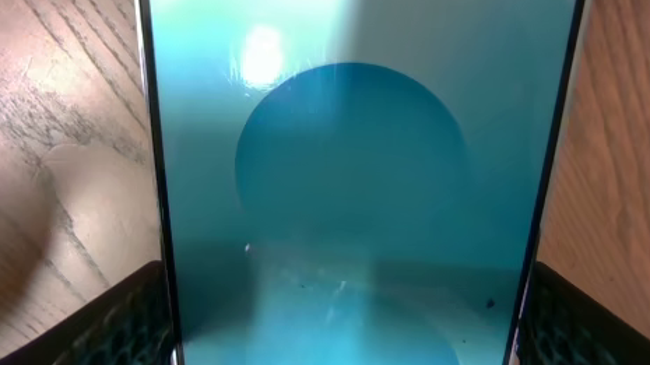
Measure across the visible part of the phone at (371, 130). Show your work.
True size ≈ 6.9 cm
Opposite edges: (151, 130), (559, 130)
Apparent size = 559 − 151 = 408 px
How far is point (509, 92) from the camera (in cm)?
7.3
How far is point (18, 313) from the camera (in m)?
0.233
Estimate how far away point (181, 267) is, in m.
0.085
